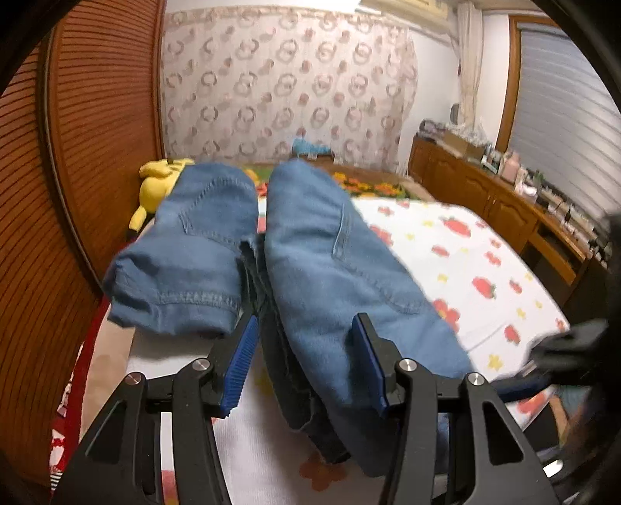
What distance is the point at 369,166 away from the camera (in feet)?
6.906

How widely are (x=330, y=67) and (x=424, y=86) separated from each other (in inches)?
37.27

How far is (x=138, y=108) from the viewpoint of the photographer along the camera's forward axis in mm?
670

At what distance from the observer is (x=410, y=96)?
66.59 inches

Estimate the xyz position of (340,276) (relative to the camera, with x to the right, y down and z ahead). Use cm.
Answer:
(2.2, 0.8, 13.9)

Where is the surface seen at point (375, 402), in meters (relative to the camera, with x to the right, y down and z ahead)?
(0.025, 0.048, 0.070)

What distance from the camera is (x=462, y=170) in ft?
4.771

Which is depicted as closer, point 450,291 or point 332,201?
point 332,201

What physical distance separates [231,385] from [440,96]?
273.5 cm

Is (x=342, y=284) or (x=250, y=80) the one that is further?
(x=250, y=80)

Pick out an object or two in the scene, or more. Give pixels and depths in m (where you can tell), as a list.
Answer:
- patterned curtain [287, 86]: 1.584 m
- wooden dresser [501, 202]: 1.122 m
- yellow plush toy [159, 183]: 0.757 m
- flowered bedsheet [485, 256]: 0.342 m
- wooden slatted wardrobe [78, 175]

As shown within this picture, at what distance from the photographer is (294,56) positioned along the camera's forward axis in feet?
4.659

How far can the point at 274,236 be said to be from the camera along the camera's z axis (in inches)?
6.43

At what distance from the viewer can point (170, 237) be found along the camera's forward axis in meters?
0.227

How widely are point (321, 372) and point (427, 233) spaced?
358 millimetres

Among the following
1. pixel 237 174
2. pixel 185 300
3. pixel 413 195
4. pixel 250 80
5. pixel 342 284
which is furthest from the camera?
pixel 250 80

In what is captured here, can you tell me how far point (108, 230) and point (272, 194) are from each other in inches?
29.84

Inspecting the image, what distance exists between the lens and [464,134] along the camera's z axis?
146.9 cm
